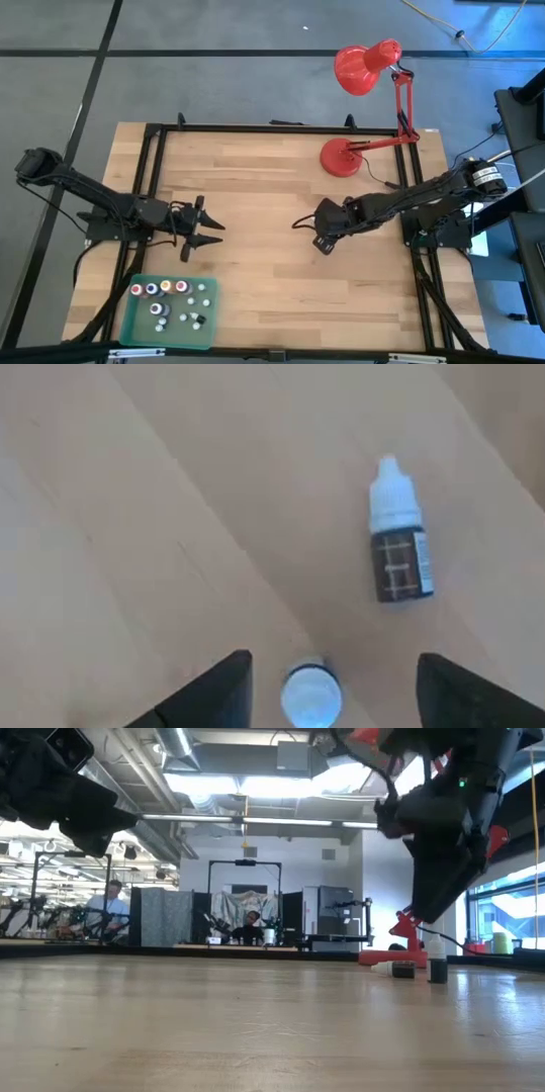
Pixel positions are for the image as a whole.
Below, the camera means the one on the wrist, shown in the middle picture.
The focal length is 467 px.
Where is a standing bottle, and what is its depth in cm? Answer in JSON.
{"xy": [311, 699], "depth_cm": 13.2}
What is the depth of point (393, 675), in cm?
16.8
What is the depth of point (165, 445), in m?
0.170
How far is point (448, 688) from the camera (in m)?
0.086
